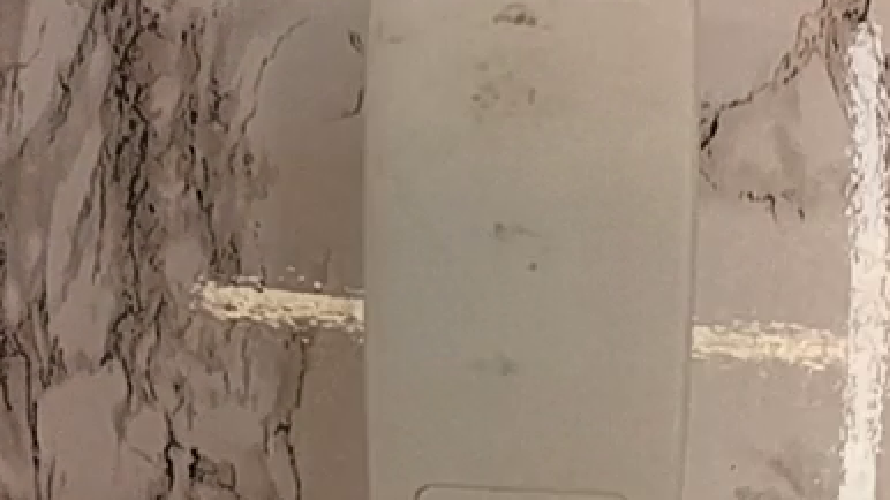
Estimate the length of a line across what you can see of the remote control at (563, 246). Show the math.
True span ≈ 3.3 cm
Endpoints: (365, 246), (690, 246)
Span in pixels = 690 − 365 = 325 px
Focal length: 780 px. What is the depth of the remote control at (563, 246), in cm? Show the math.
Distance from the camera = focal length × true span ÷ span in pixels = 780 × 3.3 ÷ 325 = 7.9 cm
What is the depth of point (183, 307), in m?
0.166
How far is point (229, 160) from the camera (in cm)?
17.0
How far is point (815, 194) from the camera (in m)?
0.157
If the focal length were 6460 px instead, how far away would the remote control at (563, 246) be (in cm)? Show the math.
Distance from the camera = focal length × true span ÷ span in pixels = 6460 × 3.3 ÷ 325 = 65.6 cm
